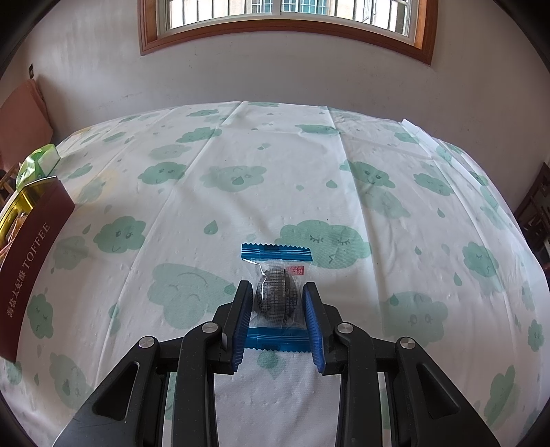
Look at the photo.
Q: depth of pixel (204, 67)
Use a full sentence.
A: Pixel (204, 67) has a depth from the camera of 31.5 in.
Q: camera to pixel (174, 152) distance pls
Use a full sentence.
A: The depth of pixel (174, 152) is 9.7 in.
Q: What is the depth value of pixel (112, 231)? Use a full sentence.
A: The distance from the camera to pixel (112, 231) comes out to 6.3 in.
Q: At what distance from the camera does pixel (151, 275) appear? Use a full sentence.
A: The depth at pixel (151, 275) is 5.3 in.
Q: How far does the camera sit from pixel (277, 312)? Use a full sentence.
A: In camera coordinates, pixel (277, 312) has a depth of 4.3 in.
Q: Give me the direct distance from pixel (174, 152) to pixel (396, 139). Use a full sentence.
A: The distance of pixel (174, 152) from pixel (396, 139) is about 14.1 in.
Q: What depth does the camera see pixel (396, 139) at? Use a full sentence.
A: The estimated depth of pixel (396, 139) from the camera is 12.0 in.
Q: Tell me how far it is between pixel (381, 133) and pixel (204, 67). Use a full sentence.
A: The Euclidean distance from pixel (381, 133) to pixel (204, 67) measures 39.6 in.
